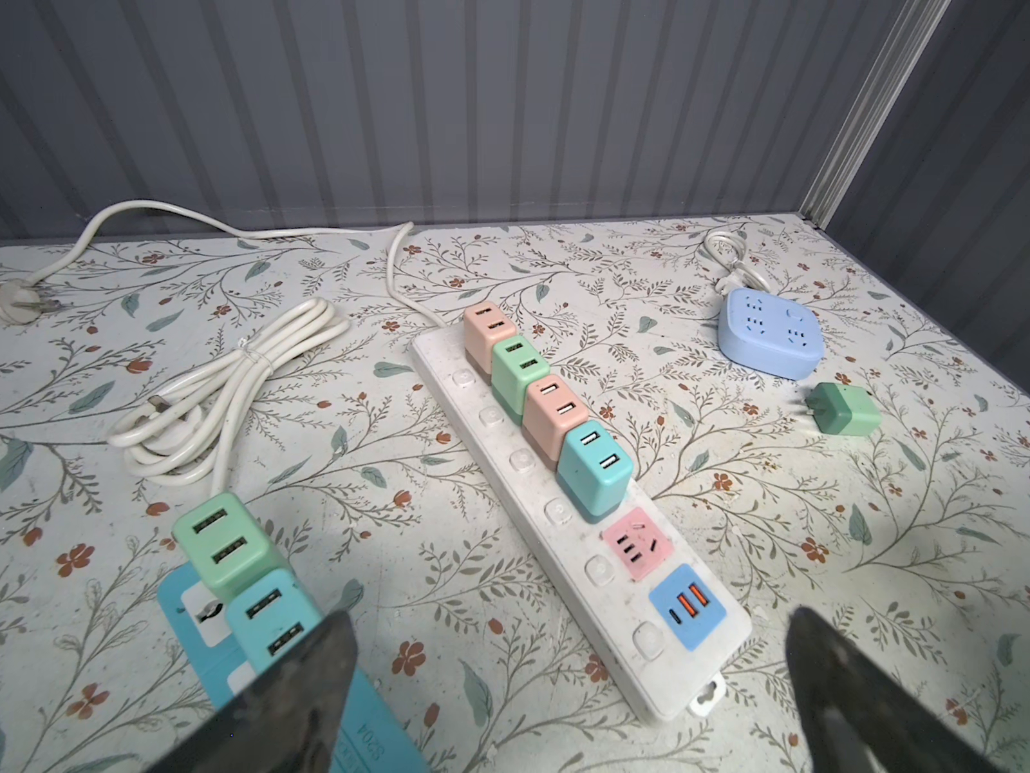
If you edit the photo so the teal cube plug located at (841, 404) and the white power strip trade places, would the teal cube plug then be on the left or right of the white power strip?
left

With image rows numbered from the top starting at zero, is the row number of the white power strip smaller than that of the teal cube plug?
no

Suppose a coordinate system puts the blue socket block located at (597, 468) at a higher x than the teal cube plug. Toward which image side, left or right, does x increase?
left

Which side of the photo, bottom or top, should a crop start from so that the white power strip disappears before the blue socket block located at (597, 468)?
bottom

